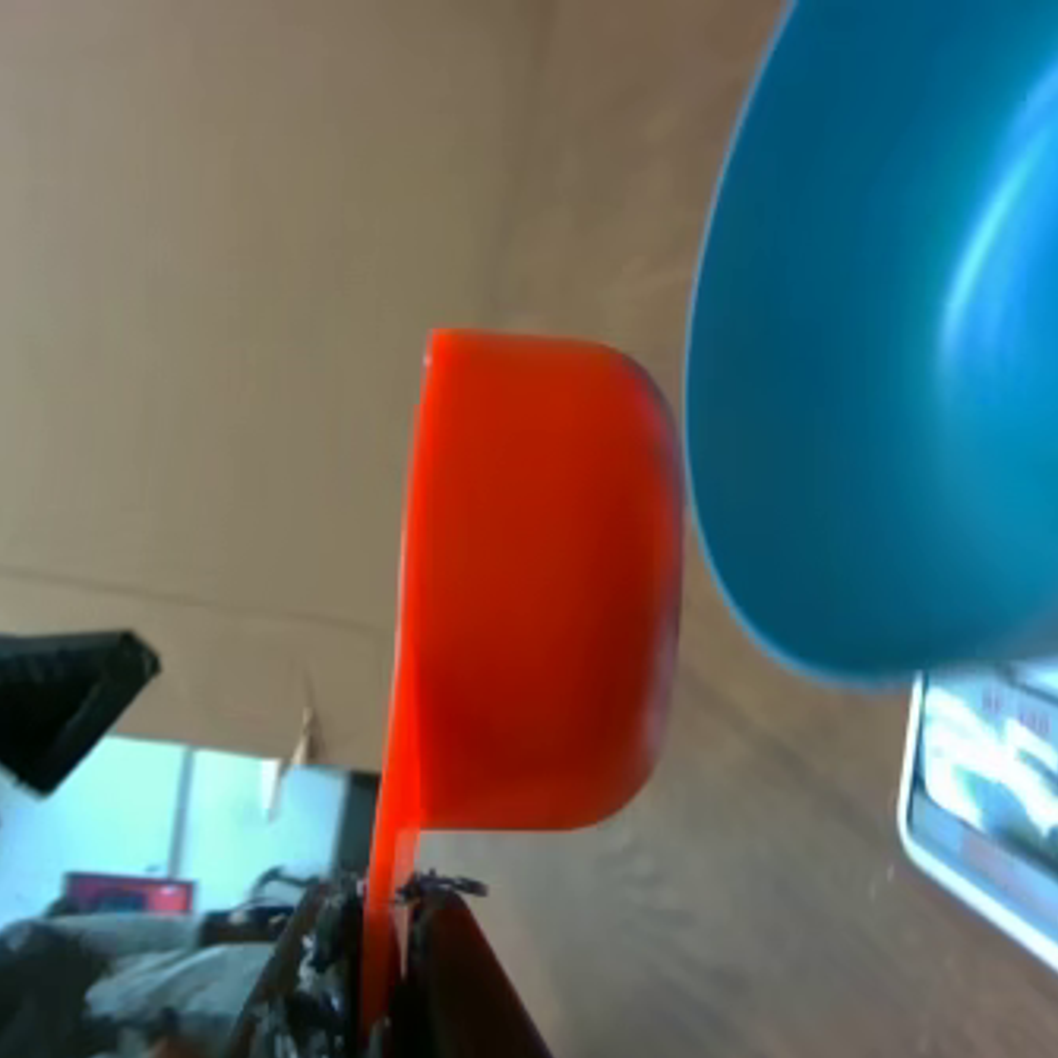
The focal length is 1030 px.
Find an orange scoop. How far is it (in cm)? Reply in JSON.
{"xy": [541, 484], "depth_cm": 10.6}
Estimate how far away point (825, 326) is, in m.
0.27
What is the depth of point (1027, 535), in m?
0.23
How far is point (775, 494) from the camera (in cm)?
25.4
